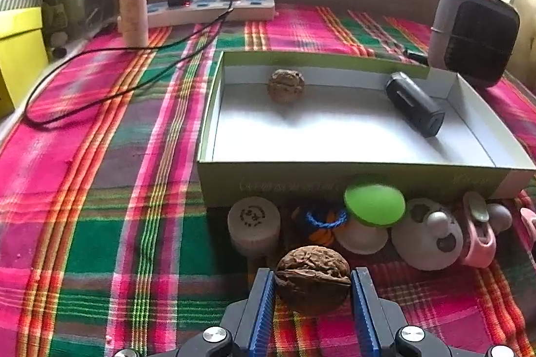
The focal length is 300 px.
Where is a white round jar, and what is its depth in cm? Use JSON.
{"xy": [254, 222], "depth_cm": 14.8}
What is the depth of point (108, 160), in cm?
18.4
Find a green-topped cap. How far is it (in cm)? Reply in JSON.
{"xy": [374, 202], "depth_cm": 15.1}
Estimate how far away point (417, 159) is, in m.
0.22
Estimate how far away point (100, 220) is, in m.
0.15
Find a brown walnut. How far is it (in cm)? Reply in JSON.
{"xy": [312, 276], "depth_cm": 11.1}
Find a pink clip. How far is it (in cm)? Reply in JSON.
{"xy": [479, 234], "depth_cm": 16.3}
